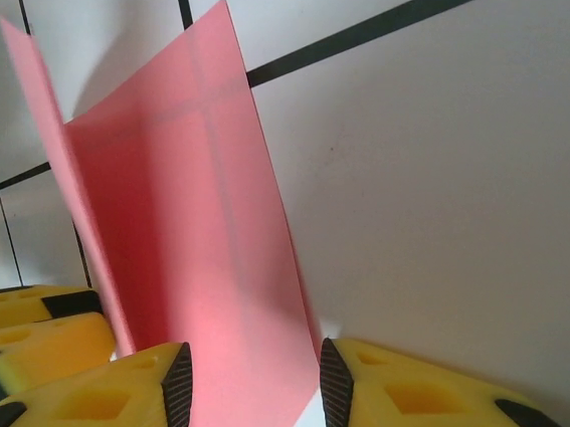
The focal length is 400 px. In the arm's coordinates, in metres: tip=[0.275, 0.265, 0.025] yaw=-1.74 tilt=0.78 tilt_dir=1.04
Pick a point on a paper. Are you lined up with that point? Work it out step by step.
Paper: pixel (188, 240)
Going straight down, the gripper lands at: (292, 337)
Error right in the image ≈ -0.039 m
Error up in the image ≈ 0.020 m
Image right, in the arm's axes = (cos(yaw), sin(yaw)) = (cos(-1.74), sin(-1.74)) = (-0.168, -0.986)
Image up, in the arm's axes = (-sin(yaw), cos(yaw)) = (0.986, -0.168)
Move = error right × image right + error up × image up = -0.039 × (-0.168, -0.986) + 0.020 × (0.986, -0.168) = (0.026, 0.035) m
Target = tip + move = (0.275, 0.265) + (0.026, 0.035) = (0.301, 0.300) m
Length of the move = √(0.026² + 0.035²) = 0.044 m
Lined up (within 0.02 m)? 0.044 ≥ 0.02, so no
